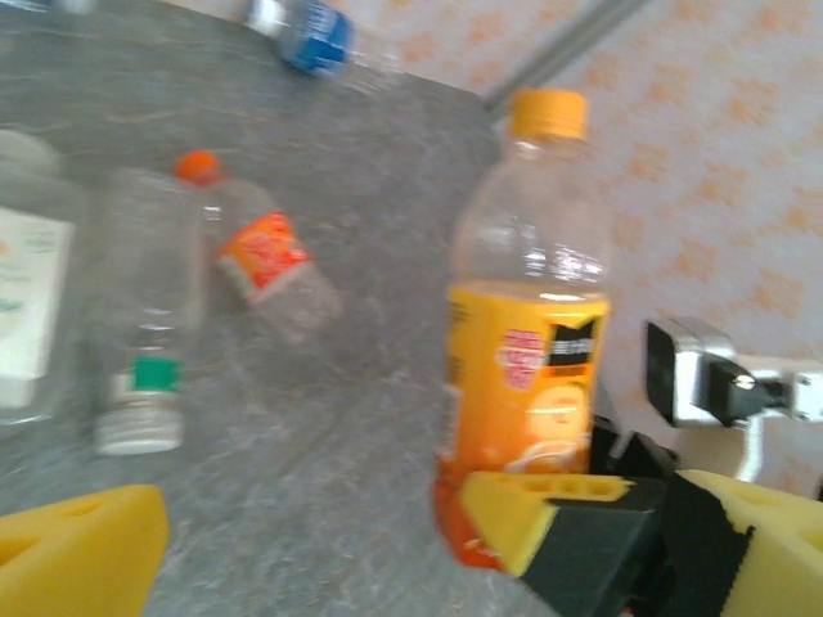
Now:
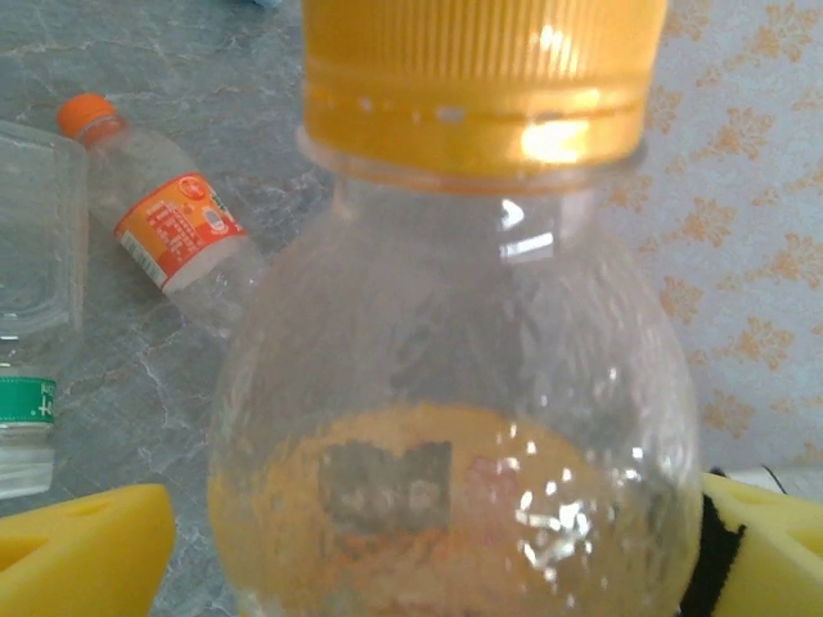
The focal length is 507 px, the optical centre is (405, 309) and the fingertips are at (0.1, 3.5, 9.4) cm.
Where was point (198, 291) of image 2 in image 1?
[282, 302]
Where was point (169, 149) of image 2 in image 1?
[259, 192]
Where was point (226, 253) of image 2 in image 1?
[302, 273]
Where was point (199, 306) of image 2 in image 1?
[282, 314]
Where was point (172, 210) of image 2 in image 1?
[266, 239]
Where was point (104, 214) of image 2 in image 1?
[209, 241]
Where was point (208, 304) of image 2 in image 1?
[288, 312]
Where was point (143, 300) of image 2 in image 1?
[230, 312]
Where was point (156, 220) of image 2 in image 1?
[252, 246]
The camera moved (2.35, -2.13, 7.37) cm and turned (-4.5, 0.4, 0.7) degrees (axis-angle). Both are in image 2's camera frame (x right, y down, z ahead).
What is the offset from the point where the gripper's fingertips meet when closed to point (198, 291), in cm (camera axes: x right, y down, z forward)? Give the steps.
Same point in image 1: (282, 302)
Lens distortion: small
Without the rotation = (282, 302) rotated by (4.5, -0.4, -0.7) degrees = (277, 264)
Disparity in x = 277 − 198 = 79 px
Pixels from centre = 277 − 405 = -128 px
Depth = (focal length × move right − pixels from centre × move ahead) ÷ disparity = (507 × 2.35 − (-128) × 7.37) ÷ 79 = (1191.45 − (-943.36)) ÷ 79 = 2134.81 ÷ 79 = 27.0 cm
Right of the camera = (x − centre x) × depth ÷ focal length = (198 − 405) × 27.0 ÷ 507 = -11.0 cm
Down from the camera = (y − centre y) × depth ÷ focal length = (291 − 309) × 27.0 ÷ 507 = -1.0 cm
From the fingertips = (right, down, depth) − fingertips = (-11.0, -1.0, 27.0) − (0.1, 3.5, 9.4) = (-11.1, -4.5, 17.6) cm
Would the fingertips close on that exact spot? no
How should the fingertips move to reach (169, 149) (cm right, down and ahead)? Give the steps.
Same point in image 1: (259, 192)
Lens distortion: small
Without the rotation = (259, 192) rotated by (4.5, -0.4, -0.7) degrees = (250, 151)
Disparity in x = 250 − 169 = 81 px
Pixels from centre = 250 − 405 = -155 px
Depth = (focal length × move right − pixels from centre × move ahead) ÷ disparity = (507 × 2.35 − (-155) × 7.37) ÷ 81 = (1191.45 − (-1142.35)) ÷ 81 = 2333.8 ÷ 81 = 28.8 cm
Right of the camera = (x − centre x) × depth ÷ focal length = (169 − 405) × 28.8 ÷ 507 = -13.4 cm
Down from the camera = (y − centre y) × depth ÷ focal length = (149 − 309) × 28.8 ÷ 507 = -9.1 cm
From the fingertips = (right, down, depth) − fingertips = (-13.4, -9.1, 28.8) − (0.1, 3.5, 9.4) = (-13.5, -12.6, 19.4) cm
Would the fingertips close on that exact spot? no
